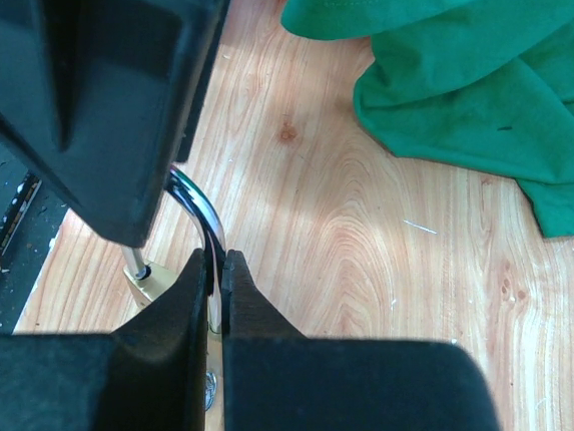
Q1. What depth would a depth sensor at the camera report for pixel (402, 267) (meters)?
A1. 0.273m

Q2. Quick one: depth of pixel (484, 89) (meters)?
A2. 0.321m

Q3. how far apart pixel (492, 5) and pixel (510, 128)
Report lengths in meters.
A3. 0.094m

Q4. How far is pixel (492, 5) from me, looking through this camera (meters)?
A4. 0.259m

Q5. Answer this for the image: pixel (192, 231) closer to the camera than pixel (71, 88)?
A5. no

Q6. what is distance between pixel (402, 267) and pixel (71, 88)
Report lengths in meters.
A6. 0.231m

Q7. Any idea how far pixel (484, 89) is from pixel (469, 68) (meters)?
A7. 0.046m

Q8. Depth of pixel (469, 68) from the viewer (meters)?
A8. 0.282m

